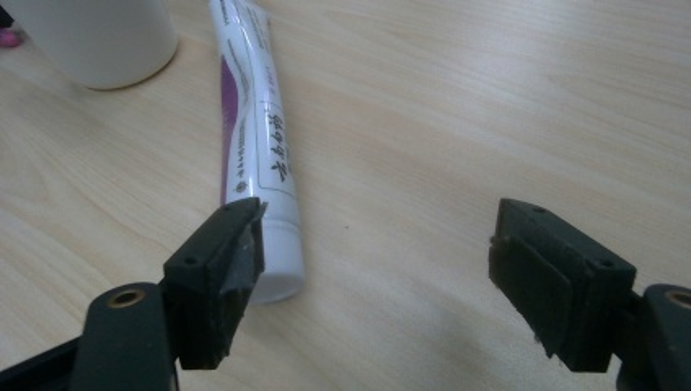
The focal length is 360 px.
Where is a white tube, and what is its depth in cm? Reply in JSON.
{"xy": [258, 176], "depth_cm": 12.6}
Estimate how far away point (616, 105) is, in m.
0.18
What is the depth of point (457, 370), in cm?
11.6
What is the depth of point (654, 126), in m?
0.17
